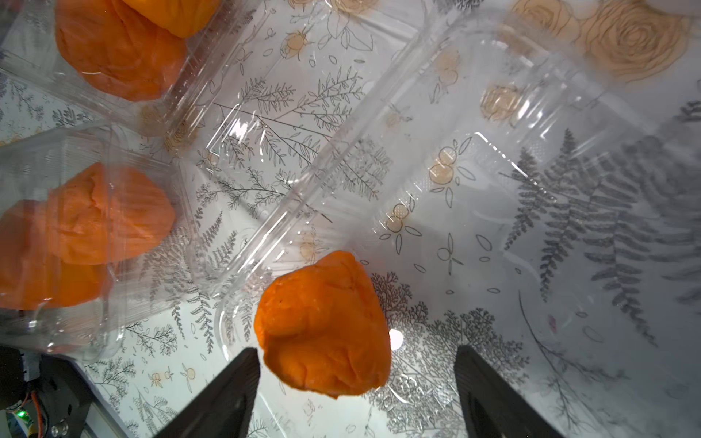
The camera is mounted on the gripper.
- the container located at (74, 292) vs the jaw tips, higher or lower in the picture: higher
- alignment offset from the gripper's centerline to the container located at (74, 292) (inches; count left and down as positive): 8.3, 1.5
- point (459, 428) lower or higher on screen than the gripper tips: lower
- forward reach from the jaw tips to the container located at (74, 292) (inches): 3.0
